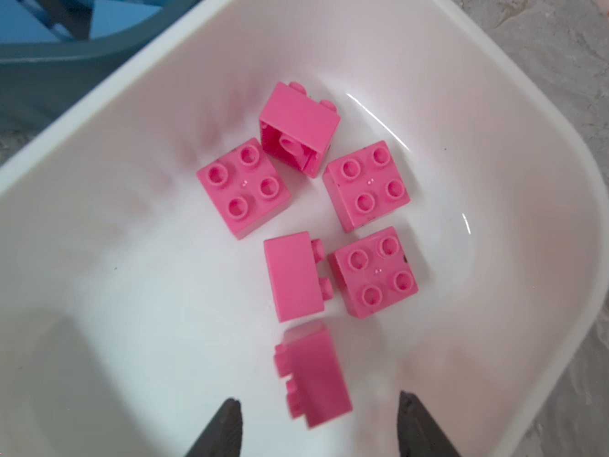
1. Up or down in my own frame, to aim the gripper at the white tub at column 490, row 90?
up
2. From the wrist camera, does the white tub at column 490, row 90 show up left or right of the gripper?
right
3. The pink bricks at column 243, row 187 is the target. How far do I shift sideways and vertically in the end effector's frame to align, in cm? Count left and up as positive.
(3.1, 4.5)
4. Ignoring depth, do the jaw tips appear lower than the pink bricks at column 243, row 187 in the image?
yep
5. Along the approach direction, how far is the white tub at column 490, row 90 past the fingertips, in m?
0.066
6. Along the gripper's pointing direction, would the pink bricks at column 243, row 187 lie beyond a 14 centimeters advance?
nope
